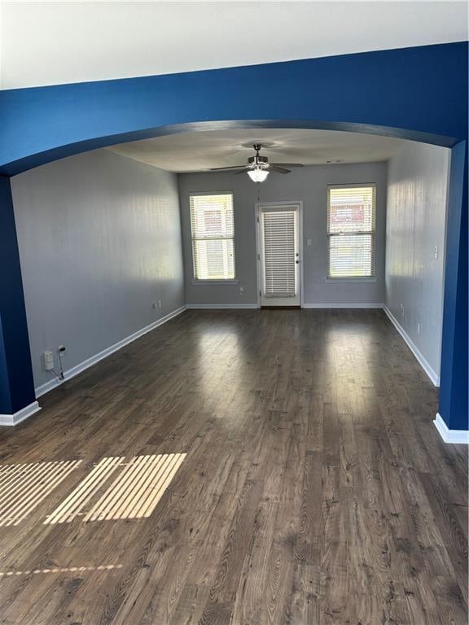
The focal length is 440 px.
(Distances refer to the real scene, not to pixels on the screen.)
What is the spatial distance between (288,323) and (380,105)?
4.46m

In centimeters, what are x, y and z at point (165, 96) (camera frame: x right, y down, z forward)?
(-46, -145, 293)

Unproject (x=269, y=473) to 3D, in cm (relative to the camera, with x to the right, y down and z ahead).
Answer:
(22, 99, 269)

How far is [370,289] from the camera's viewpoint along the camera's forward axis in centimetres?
790

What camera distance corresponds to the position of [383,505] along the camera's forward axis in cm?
233

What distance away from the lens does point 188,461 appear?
113 inches

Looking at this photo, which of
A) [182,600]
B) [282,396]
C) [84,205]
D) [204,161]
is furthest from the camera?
[204,161]

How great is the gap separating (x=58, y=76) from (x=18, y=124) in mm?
502

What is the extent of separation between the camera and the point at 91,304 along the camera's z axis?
5098mm

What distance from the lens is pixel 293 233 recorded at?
798 centimetres

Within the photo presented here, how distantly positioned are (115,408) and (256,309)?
4.75 metres

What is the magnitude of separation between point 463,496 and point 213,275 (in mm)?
6521

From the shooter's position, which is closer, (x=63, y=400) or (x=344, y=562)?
(x=344, y=562)

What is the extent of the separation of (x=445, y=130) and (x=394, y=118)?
1.02 ft

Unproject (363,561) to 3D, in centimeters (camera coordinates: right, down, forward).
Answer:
(58, 111, 195)

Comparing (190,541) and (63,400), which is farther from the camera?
(63,400)

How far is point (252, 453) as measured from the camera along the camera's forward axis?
2.94 metres

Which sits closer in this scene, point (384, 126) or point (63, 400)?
point (384, 126)

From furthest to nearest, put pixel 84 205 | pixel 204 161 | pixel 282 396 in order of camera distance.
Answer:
pixel 204 161
pixel 84 205
pixel 282 396

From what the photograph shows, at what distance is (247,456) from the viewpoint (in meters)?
2.91

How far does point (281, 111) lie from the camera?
2.80m

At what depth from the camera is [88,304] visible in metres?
5.03

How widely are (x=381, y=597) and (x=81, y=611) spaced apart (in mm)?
1201
